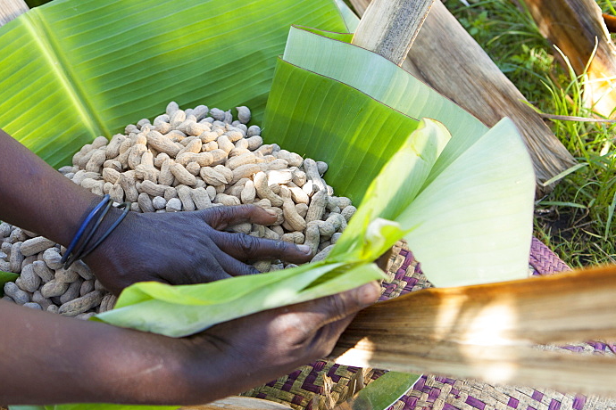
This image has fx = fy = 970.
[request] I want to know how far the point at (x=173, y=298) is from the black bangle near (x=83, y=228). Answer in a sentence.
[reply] In the real scene, the point at (x=173, y=298) and the black bangle near (x=83, y=228) are separated by 147 mm, point to point.
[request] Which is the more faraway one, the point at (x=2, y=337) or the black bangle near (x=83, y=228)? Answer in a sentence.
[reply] Of the point at (x=2, y=337) and the black bangle near (x=83, y=228), the more distant from the viewpoint is the black bangle near (x=83, y=228).
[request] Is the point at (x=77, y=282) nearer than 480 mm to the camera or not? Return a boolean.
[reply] false
